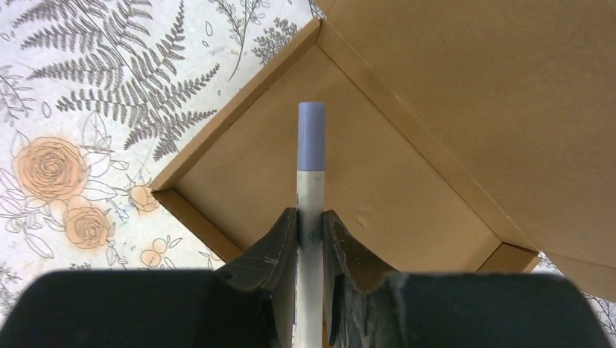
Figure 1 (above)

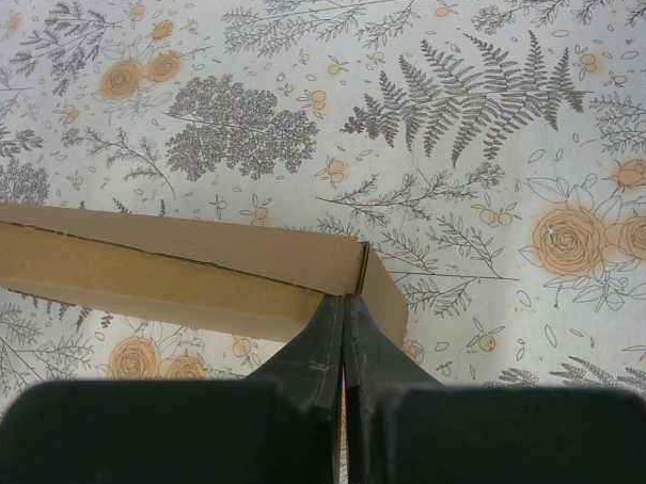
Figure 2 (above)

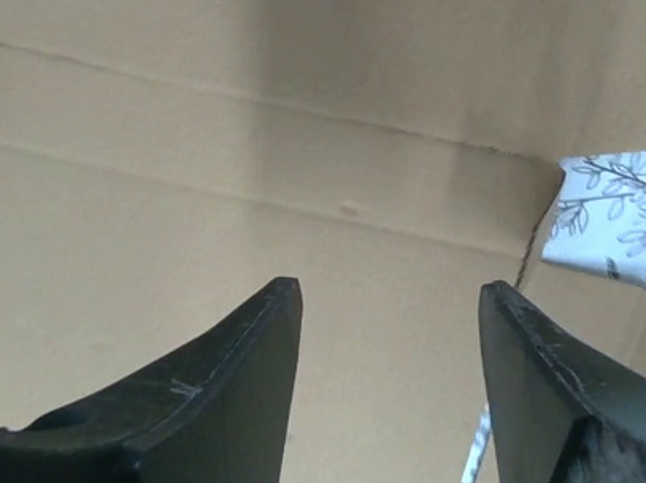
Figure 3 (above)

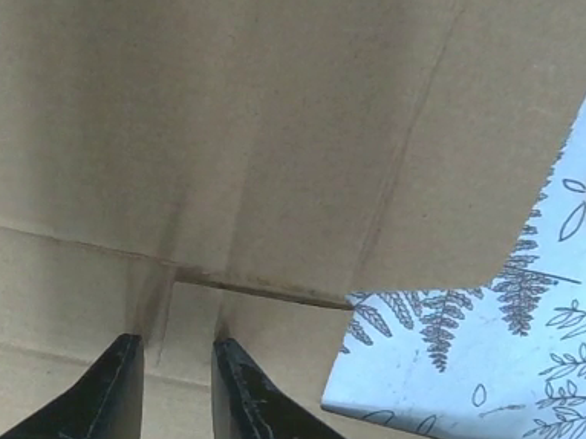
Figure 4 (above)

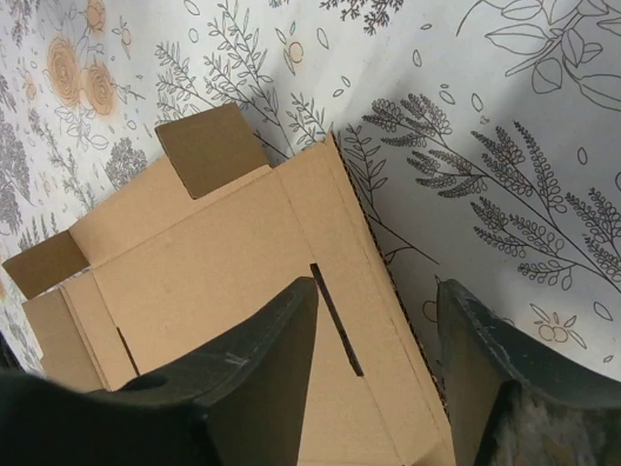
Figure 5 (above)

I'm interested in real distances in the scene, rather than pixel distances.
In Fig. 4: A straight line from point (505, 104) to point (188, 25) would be 6.2 centimeters long.
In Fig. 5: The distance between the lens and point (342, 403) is 22.1 centimeters.
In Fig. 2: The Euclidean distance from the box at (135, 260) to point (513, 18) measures 29.4 centimeters.
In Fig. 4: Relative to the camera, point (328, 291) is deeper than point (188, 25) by 2.4 centimeters.
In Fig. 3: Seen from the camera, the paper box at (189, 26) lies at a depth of 19.0 centimeters.
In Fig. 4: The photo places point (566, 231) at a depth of 14.9 centimeters.
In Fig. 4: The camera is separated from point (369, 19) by 12.7 centimeters.
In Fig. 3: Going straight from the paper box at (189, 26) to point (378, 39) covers 5.2 centimeters.
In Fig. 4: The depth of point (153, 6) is 12.2 centimeters.
